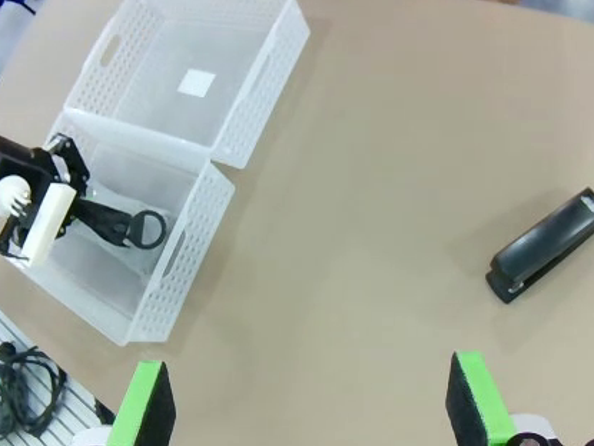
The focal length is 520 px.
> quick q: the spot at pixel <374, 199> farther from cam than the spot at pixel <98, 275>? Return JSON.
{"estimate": false}
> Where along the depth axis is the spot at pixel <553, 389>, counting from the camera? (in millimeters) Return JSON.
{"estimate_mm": 385}
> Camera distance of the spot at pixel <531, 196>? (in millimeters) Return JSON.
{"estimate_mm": 443}
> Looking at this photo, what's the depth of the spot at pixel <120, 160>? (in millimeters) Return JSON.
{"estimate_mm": 673}
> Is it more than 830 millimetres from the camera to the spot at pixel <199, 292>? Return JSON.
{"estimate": false}
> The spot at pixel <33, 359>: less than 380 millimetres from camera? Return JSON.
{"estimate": false}
